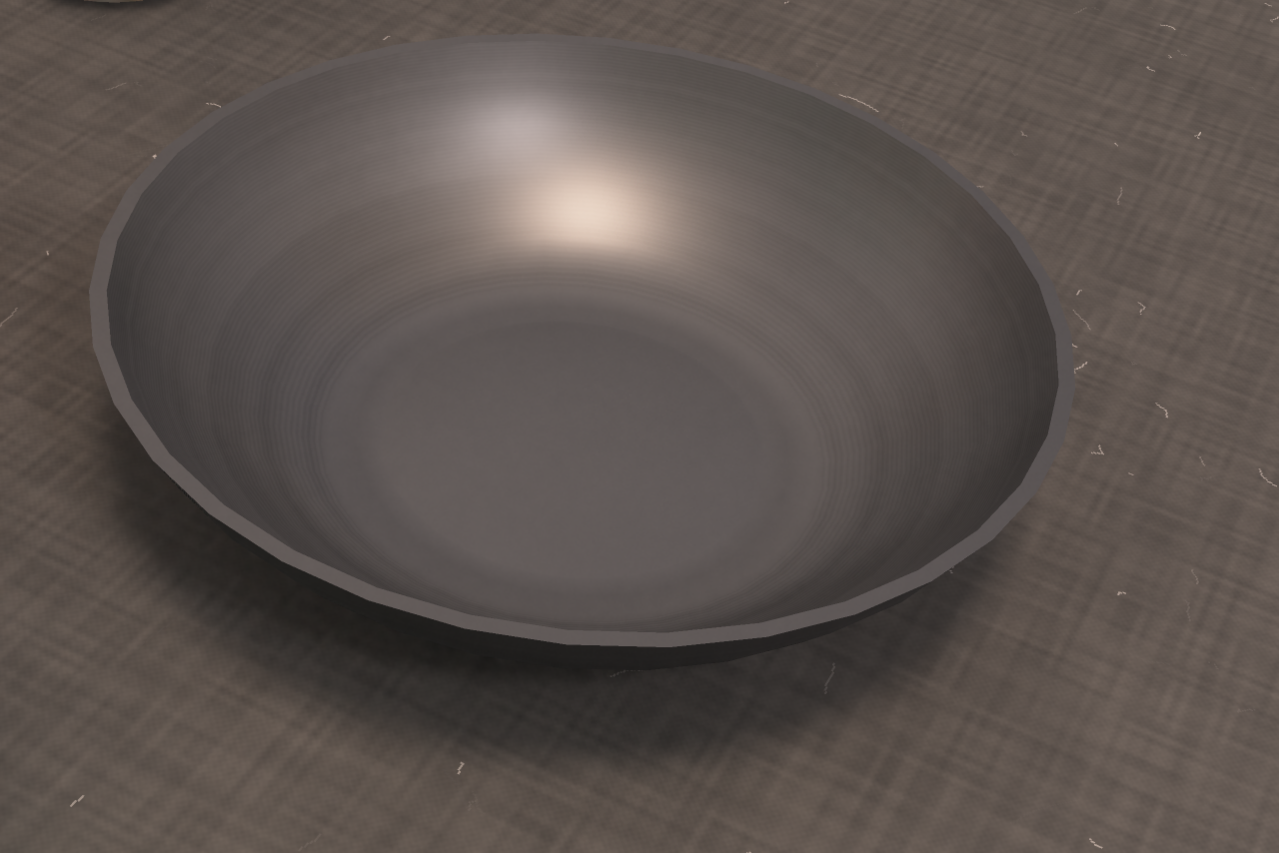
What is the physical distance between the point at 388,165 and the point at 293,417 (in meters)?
0.067

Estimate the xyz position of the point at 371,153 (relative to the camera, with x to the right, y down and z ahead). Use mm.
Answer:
(-56, -57, 432)

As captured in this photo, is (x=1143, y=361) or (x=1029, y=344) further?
(x=1143, y=361)

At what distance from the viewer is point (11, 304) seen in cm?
42.3

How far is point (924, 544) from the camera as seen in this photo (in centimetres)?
36.3

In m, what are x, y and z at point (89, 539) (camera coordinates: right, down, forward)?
(-0.100, 0.021, 0.375)

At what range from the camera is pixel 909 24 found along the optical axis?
54.9 cm

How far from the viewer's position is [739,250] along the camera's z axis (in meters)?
0.440

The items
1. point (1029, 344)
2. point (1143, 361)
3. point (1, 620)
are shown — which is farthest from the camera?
point (1143, 361)

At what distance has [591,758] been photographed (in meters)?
0.349

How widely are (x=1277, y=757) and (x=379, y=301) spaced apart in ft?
0.640

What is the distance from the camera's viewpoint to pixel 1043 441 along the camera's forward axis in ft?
1.179

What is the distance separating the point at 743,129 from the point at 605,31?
99mm

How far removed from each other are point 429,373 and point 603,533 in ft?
0.181

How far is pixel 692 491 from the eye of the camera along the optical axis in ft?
1.300

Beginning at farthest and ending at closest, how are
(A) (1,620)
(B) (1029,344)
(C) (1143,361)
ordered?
(C) (1143,361), (B) (1029,344), (A) (1,620)

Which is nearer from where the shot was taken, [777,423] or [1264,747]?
[1264,747]

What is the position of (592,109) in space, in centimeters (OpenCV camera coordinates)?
(-1.0, -6.8, 44.6)

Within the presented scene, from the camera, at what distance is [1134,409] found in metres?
0.436

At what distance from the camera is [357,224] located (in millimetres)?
428

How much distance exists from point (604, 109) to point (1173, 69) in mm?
181

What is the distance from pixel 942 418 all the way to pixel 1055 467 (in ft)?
0.116
